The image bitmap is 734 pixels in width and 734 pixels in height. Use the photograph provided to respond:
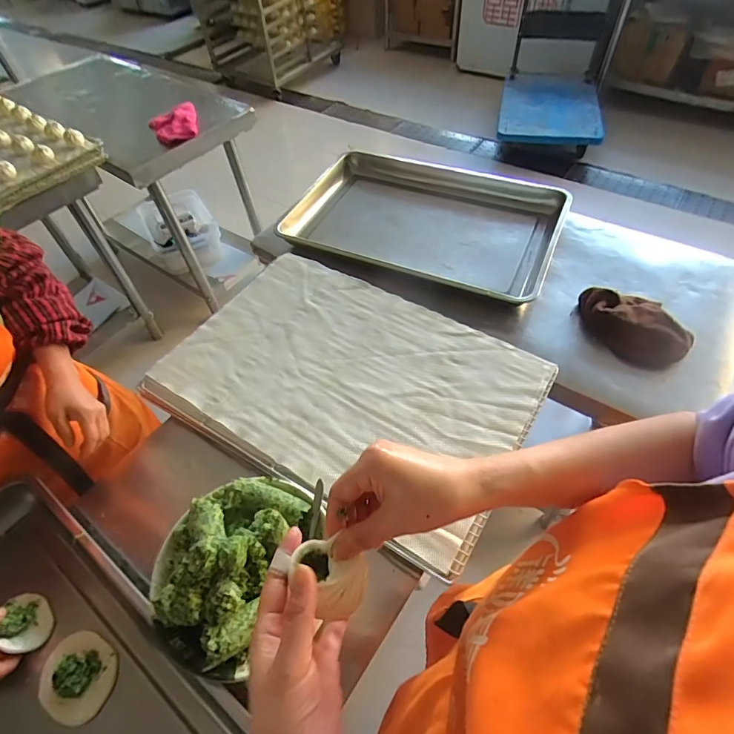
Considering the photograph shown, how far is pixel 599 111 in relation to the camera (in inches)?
84.66

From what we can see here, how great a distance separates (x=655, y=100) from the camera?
2006 mm

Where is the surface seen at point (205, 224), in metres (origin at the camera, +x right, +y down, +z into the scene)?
(-0.635, -0.562, 1.730)

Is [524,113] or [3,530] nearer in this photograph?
[3,530]

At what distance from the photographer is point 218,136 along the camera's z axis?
126.4cm

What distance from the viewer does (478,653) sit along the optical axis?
275 mm

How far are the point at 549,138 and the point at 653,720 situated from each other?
258.7 centimetres

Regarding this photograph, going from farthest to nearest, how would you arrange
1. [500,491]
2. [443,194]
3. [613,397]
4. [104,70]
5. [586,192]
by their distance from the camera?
1. [586,192]
2. [104,70]
3. [443,194]
4. [613,397]
5. [500,491]

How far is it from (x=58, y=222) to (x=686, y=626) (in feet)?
6.488

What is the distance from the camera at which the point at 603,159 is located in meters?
2.202

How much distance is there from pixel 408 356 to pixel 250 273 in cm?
116.5

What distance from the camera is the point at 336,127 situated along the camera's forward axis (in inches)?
99.80

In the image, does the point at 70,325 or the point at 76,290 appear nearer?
the point at 70,325

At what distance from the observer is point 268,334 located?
0.794m

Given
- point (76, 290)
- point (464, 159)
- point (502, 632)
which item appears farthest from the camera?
point (464, 159)

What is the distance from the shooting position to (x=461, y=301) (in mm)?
851

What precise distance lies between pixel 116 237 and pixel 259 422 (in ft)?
5.065

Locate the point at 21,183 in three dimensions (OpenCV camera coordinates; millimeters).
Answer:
(-848, -450, 1077)

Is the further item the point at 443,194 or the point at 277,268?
the point at 443,194

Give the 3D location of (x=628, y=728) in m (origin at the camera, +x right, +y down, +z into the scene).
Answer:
(0.100, 0.139, 0.169)

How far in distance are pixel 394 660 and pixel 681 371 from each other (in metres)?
0.973

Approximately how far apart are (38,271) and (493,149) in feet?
7.597

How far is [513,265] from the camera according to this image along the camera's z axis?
945mm
